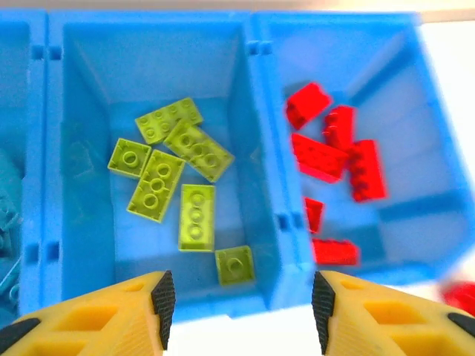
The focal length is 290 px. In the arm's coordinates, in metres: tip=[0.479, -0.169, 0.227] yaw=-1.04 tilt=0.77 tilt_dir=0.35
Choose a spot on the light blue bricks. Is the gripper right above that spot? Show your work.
Light blue bricks: pixel (8, 200)
Spot straight below the gripper: (207, 276)
Offset right in the image ≈ -0.178 m
Offset up in the image ≈ 0.065 m
Image right, in the arm's axes = (cos(yaw), sin(yaw)) = (cos(-1.04), sin(-1.04)) = (0.506, -0.862)
Image up, in the arm's axes = (-sin(yaw), cos(yaw)) = (0.862, 0.506)
Move = offset right × image right + offset up × image up = -0.178 × (0.506, -0.862) + 0.065 × (0.862, 0.506) = (-0.034, 0.186) m
Target = tip + move = (0.479, -0.169) + (-0.034, 0.186) = (0.445, 0.017) m
Length of the move = √((-0.034)² + 0.186²) = 0.189 m
Lined up (within 0.02 m)? 0.189 ≥ 0.02, so no
